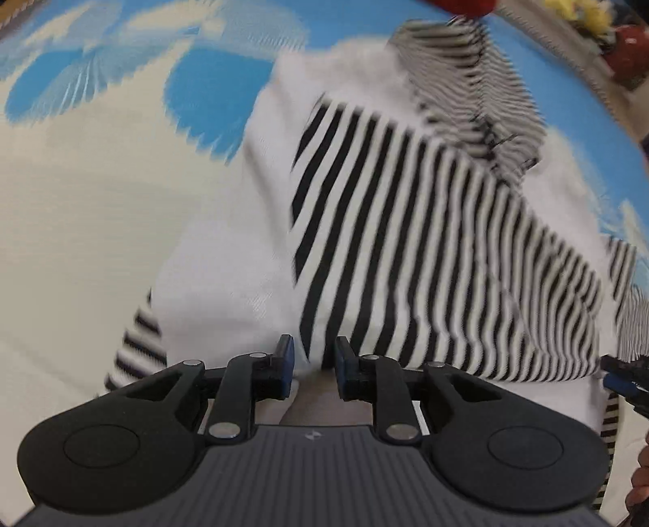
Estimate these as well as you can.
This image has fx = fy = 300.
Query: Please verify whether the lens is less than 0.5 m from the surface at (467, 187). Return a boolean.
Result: True
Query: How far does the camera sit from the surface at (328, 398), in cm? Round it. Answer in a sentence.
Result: The camera sees the surface at (328, 398) at a depth of 17 cm.
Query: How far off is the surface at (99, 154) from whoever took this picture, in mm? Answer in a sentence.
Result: The camera sees the surface at (99, 154) at a depth of 198 mm.
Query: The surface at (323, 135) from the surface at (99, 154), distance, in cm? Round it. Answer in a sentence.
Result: As the crow flies, the surface at (323, 135) to the surface at (99, 154) is 19 cm.
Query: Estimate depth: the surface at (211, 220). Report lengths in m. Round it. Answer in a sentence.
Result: The surface at (211, 220) lies at roughly 0.20 m from the camera.
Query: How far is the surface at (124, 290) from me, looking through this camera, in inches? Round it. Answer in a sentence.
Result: The depth of the surface at (124, 290) is 7 in.
